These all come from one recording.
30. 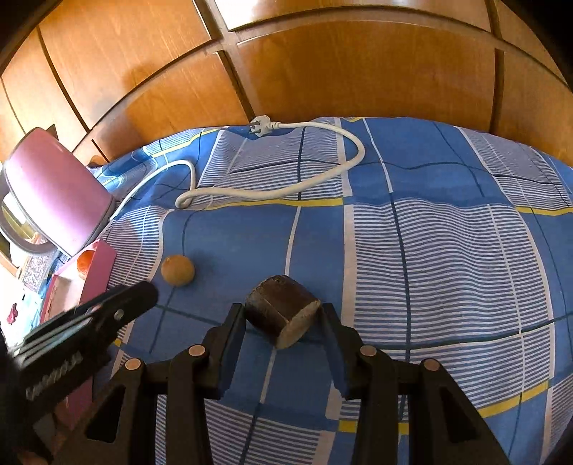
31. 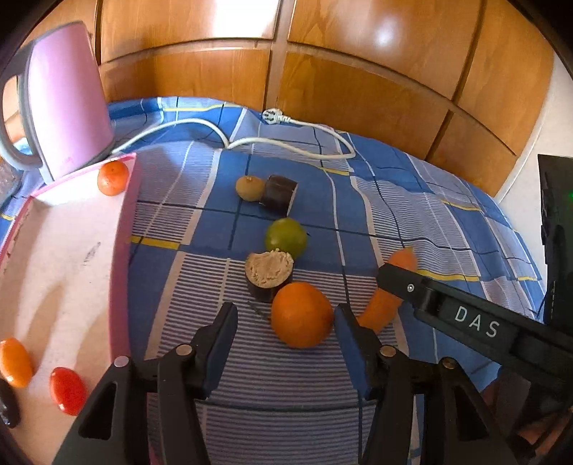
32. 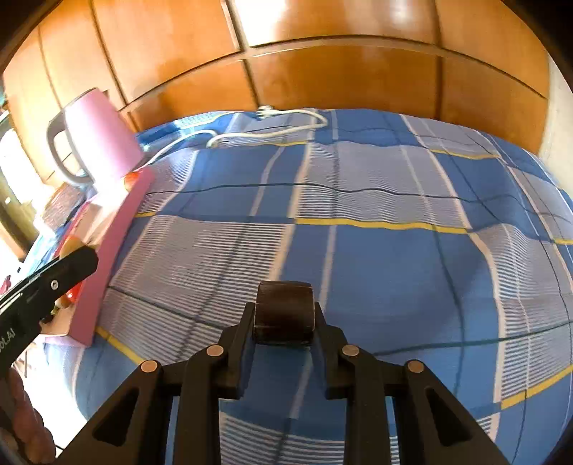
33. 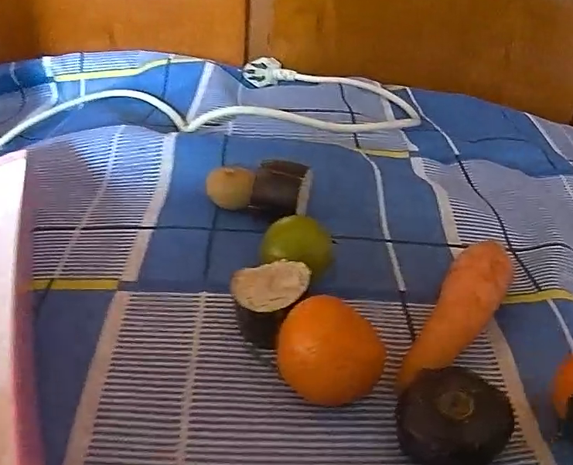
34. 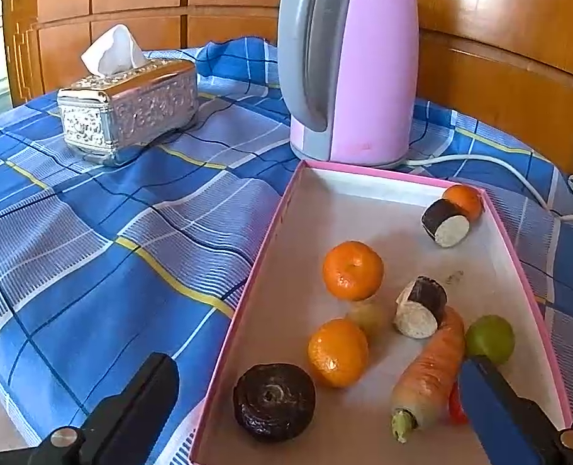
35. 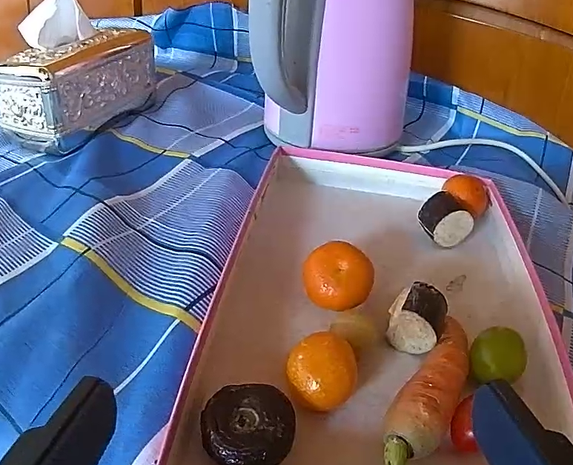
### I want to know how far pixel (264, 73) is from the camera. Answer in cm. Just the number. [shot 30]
22.2

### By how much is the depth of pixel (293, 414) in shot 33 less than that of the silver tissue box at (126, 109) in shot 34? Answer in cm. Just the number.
24.9

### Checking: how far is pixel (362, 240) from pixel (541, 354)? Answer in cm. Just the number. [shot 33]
11.1

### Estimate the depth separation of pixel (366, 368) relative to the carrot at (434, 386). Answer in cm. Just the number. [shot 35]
4.3

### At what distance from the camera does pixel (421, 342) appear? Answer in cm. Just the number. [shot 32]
10.1

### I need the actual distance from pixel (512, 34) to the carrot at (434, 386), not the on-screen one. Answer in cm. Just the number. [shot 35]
47.0

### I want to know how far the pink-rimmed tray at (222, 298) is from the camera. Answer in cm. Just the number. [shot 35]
23.9

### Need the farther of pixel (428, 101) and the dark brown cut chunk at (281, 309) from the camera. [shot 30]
pixel (428, 101)

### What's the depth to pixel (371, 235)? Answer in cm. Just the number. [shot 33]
26.0

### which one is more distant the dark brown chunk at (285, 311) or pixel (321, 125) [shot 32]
pixel (321, 125)

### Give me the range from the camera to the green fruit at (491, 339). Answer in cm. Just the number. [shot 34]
19.6

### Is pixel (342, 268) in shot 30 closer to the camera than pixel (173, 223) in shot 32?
Yes

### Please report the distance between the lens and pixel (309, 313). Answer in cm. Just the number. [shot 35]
26.0

